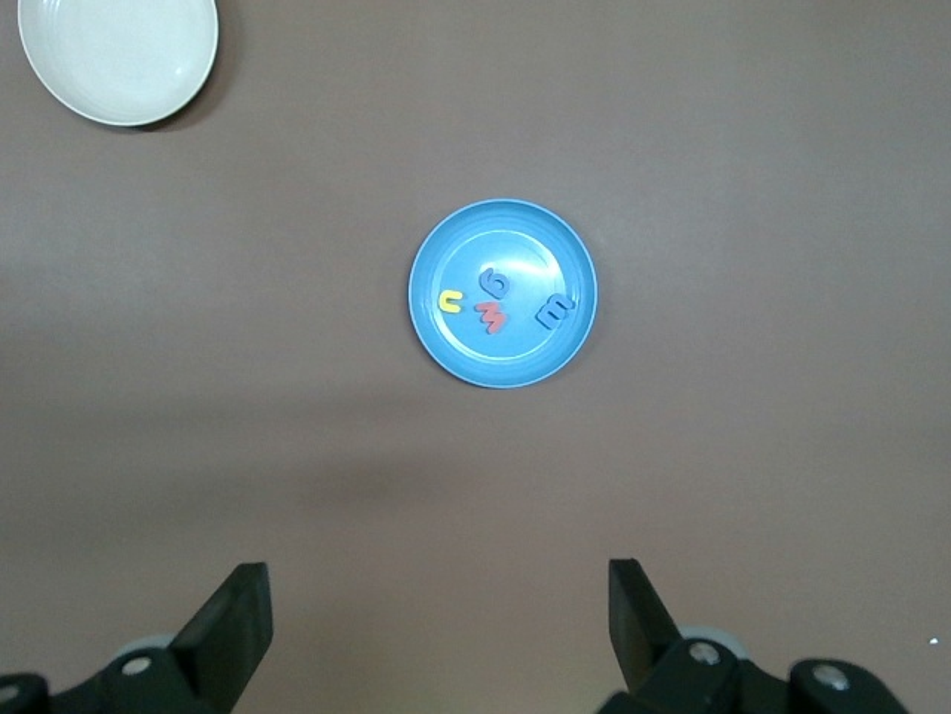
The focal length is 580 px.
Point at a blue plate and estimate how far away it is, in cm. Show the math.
Position in the image: (502, 283)
Opposite edges: (409, 293), (596, 293)
Size in pixels = 596 − 409 = 187 px
Actual size ≈ 19.8 cm
Depth = focal length × actual size / size in pixels = 580 × 19.8 / 187 = 61.4 cm
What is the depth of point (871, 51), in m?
0.603
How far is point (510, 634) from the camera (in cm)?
66.5
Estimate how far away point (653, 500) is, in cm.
65.0
